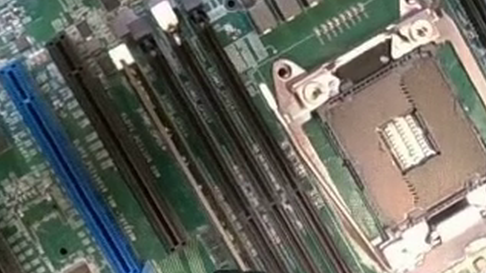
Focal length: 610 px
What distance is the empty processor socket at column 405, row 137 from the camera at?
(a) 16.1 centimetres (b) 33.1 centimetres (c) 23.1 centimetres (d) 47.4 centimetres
(c)
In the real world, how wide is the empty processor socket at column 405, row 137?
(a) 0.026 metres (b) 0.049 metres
(b)
